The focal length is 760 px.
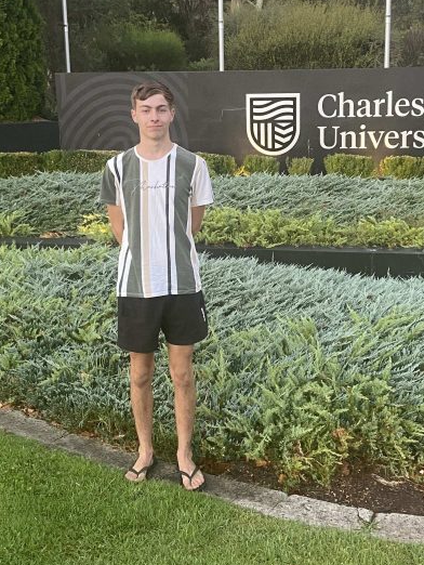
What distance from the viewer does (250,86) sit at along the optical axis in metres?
10.3

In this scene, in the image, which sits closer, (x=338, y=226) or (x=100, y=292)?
(x=100, y=292)

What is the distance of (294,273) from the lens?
4759mm

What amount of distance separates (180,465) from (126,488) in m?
0.24

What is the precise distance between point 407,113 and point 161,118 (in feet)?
25.0

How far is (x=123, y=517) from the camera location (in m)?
2.87

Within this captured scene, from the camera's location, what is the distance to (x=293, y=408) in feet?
10.8

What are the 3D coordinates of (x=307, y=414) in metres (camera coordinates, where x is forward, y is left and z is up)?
(3.27, -0.41, -0.56)

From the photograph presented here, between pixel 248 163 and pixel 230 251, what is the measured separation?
14.0 ft

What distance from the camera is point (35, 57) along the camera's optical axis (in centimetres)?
1168

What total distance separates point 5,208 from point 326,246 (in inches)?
124

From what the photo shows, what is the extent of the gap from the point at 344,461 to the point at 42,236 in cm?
399

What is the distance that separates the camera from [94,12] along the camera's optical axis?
17.3 meters

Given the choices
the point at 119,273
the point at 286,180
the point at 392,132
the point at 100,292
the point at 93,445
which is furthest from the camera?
the point at 392,132

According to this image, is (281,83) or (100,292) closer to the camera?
(100,292)

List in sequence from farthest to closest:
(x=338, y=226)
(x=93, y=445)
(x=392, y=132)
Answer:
(x=392, y=132), (x=338, y=226), (x=93, y=445)

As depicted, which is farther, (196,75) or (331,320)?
(196,75)

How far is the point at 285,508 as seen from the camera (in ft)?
9.85

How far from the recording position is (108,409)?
3653mm

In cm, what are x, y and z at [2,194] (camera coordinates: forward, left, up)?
(773, 212, 90)

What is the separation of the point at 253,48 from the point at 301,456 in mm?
13313

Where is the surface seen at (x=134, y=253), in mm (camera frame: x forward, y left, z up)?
(2880, 293, 111)

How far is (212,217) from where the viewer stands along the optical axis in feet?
20.5
